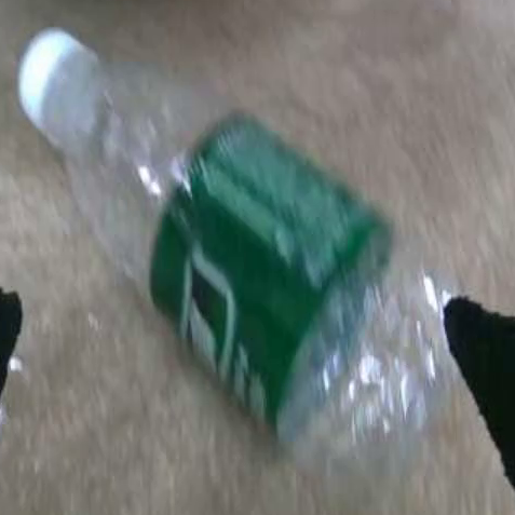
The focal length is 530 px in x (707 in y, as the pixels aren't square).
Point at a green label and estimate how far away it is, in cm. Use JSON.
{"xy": [262, 232], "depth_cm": 15.7}
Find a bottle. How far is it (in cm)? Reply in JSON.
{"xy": [287, 281], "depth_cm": 15.2}
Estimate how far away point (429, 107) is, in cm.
28.0
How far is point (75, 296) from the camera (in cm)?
20.3
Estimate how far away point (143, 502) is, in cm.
17.1
